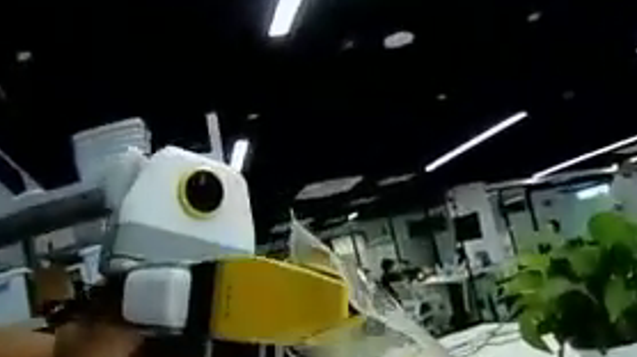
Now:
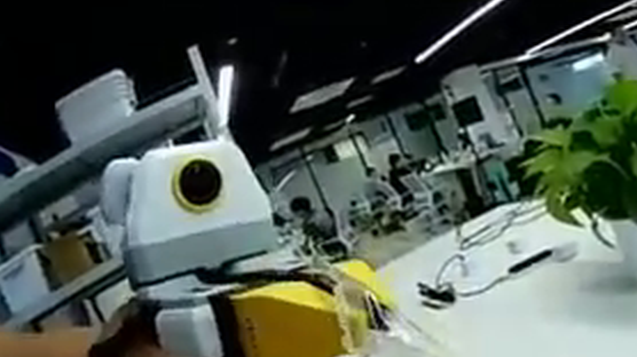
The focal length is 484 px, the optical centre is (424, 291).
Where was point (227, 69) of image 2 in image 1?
[242, 143]
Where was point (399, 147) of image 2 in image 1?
[396, 253]
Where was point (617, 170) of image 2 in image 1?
[590, 300]
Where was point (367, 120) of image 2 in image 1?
[369, 220]
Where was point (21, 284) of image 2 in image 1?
[4, 302]
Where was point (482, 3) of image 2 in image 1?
[497, 121]
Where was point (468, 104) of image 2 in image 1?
[469, 219]
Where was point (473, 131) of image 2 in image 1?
[470, 247]
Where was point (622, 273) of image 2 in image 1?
out of view
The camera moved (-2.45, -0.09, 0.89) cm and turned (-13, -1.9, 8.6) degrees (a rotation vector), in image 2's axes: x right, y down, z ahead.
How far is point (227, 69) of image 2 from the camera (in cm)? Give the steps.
Match in image 1: (242, 143)
Lens distortion: too large to triangulate
Depth ≈ 384.0 cm
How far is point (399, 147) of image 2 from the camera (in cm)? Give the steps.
Match in image 1: (396, 253)
Lens distortion: small
Without the rotation = (396, 253) rotated by (13, 1.9, -8.6) degrees = (397, 143)
Parallax in y = 143 − 147 = -4 px, too small to triangulate
Depth ≈ 572.3 cm
